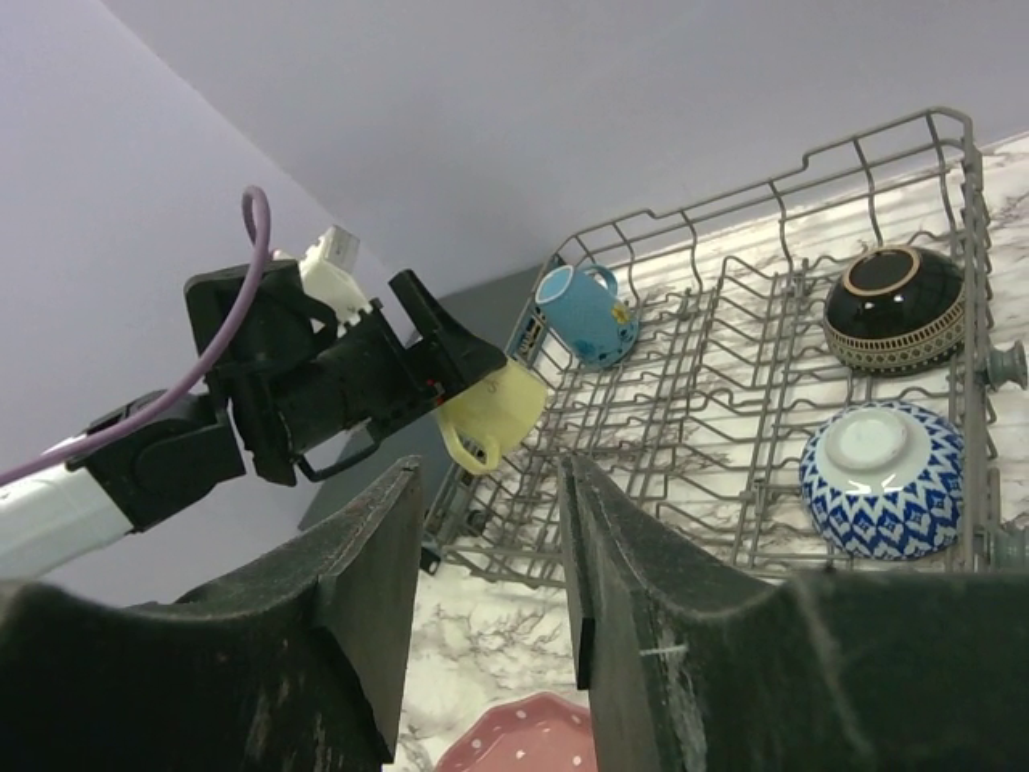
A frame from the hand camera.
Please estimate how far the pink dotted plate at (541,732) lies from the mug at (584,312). 15.9 inches
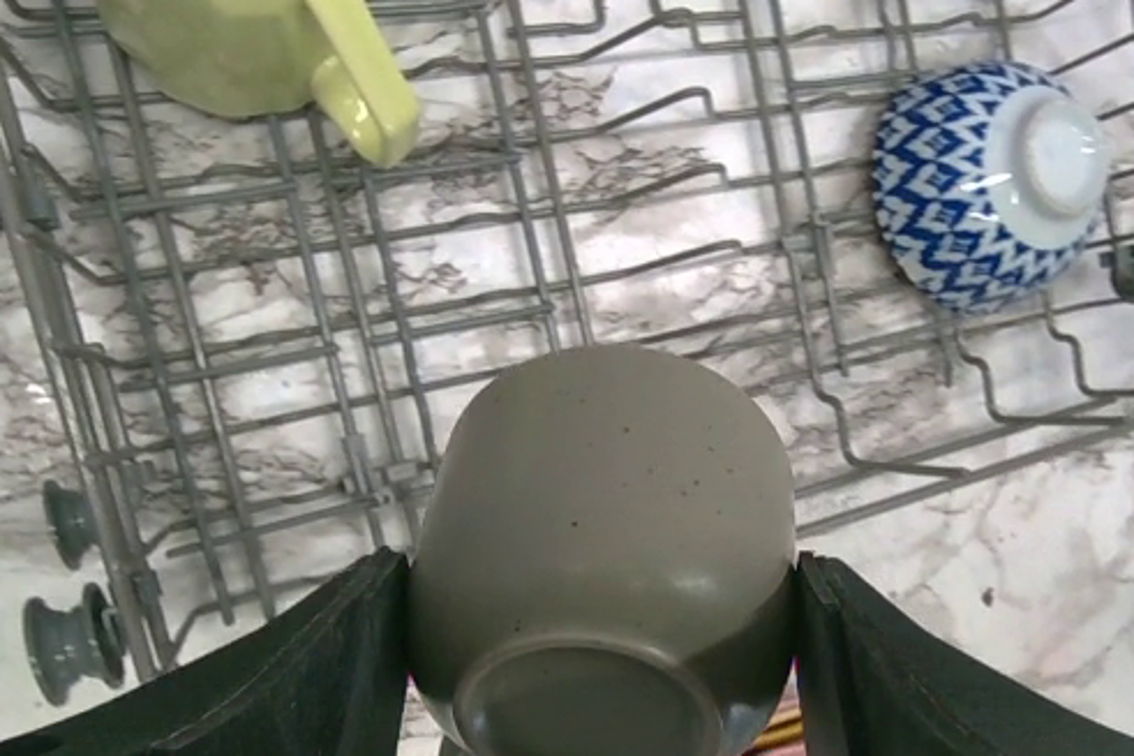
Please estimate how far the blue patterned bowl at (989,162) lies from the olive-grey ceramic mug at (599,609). 13.1 inches
